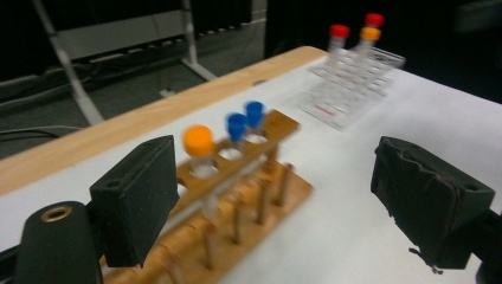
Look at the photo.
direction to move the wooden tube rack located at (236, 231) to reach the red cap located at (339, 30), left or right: right
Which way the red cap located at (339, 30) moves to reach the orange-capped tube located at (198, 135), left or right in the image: left.
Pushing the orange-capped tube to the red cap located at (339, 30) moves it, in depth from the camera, farther
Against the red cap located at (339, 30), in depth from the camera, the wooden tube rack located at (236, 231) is closer.
